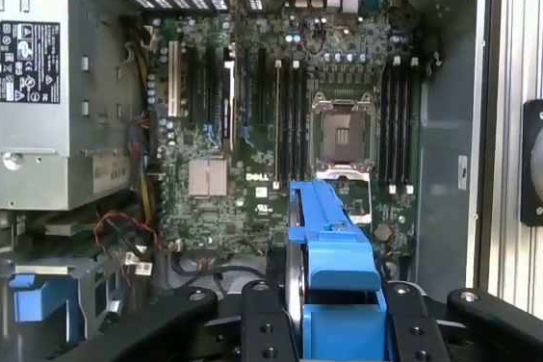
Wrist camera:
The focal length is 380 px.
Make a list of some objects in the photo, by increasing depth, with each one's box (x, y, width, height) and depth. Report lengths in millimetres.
black RAM module: [299, 64, 11, 116], 441 mm
black RAM module: [281, 60, 11, 127], 444 mm
black RAM module: [388, 65, 13, 122], 444 mm
CPU socket: [310, 91, 65, 133], 448 mm
black RAM module: [377, 64, 14, 123], 450 mm

